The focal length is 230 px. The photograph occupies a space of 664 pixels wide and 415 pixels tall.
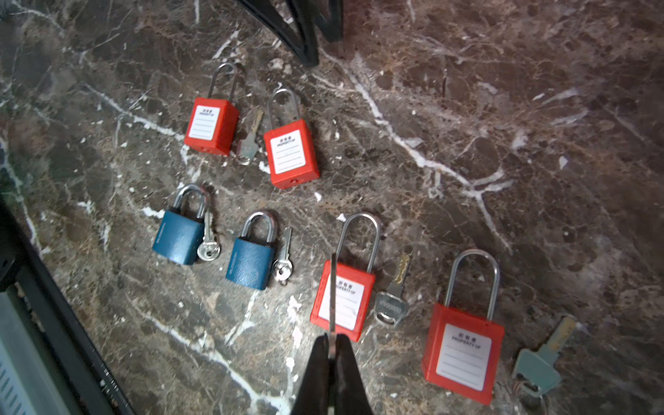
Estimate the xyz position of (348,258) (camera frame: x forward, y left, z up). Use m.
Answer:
(0.194, -0.016, -0.035)

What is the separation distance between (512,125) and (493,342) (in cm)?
14.6

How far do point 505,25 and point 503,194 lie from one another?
13.1 centimetres

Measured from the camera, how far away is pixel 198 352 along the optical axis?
21.4 cm

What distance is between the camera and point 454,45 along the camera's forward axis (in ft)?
0.645

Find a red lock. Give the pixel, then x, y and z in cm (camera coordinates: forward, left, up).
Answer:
(355, 305), at (16.8, -1.9, -6.2)

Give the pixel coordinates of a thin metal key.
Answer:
[332, 294]

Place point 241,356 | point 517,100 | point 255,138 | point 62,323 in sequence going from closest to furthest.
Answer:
point 517,100 < point 241,356 < point 255,138 < point 62,323

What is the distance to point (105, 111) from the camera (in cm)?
28.7

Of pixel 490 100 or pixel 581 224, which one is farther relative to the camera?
pixel 490 100

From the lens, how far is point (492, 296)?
0.513ft

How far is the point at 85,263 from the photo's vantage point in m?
0.262

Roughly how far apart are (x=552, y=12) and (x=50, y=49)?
0.587m

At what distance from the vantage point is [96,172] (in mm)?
277

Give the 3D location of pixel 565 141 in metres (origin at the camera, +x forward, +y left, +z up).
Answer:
(0.168, -0.170, 0.048)

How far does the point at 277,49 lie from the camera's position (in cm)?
23.9

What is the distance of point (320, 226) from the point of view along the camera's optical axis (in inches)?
8.00

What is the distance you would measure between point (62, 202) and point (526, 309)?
481 mm

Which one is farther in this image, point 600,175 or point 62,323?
point 62,323
